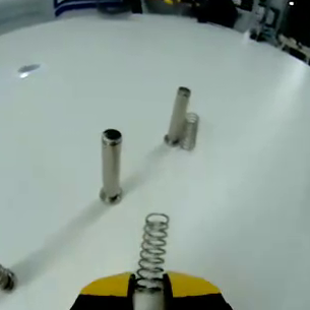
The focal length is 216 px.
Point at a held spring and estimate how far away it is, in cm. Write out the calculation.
Pixel: (152, 242)
Edge pixels: (141, 250), (165, 255)
Span in the image = √((165 - 141)² + (255 - 250)²) = 25 px
Physical span ≈ 1.6 cm
Depth = focal length · physical span / span in the image = 216 · 1.6 / 25 = 13.8 cm
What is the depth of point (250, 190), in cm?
18.0
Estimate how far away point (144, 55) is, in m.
0.40
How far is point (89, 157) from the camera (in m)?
0.18
